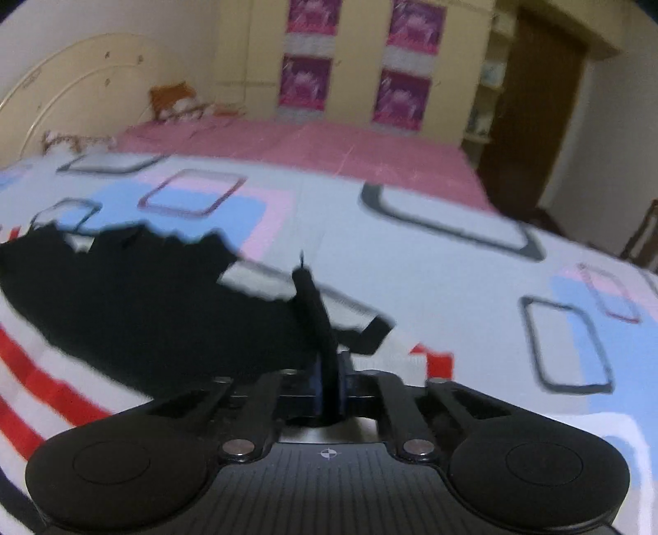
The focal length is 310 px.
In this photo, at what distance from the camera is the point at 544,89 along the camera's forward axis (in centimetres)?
187.9

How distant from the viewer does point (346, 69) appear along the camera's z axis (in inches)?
72.99

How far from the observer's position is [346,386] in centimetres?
9.7

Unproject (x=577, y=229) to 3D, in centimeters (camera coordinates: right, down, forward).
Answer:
(220.8, -49.8, 207.4)

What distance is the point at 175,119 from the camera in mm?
1459

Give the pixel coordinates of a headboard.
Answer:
(61, 82)

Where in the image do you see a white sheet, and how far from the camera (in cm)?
[411,280], 25.3 cm

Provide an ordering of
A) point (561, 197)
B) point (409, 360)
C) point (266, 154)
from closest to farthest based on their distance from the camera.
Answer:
point (409, 360)
point (266, 154)
point (561, 197)

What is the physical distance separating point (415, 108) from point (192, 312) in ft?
7.680

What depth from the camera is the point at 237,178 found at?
14.42 inches

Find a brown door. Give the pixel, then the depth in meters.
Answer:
(539, 107), 2.011 meters

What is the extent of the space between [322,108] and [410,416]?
2432 mm

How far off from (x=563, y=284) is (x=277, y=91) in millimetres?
2385

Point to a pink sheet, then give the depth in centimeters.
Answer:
(329, 152), 121.4 centimeters

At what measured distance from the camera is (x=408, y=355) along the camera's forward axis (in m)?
0.182

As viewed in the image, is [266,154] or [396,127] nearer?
[266,154]

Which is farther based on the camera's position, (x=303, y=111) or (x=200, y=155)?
(x=303, y=111)

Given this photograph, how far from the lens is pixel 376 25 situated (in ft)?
5.206

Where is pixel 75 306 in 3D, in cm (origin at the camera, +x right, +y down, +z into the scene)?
(-19.5, 1.6, 17.5)

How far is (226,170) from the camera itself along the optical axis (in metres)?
0.384

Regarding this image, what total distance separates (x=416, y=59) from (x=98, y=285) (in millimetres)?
2366
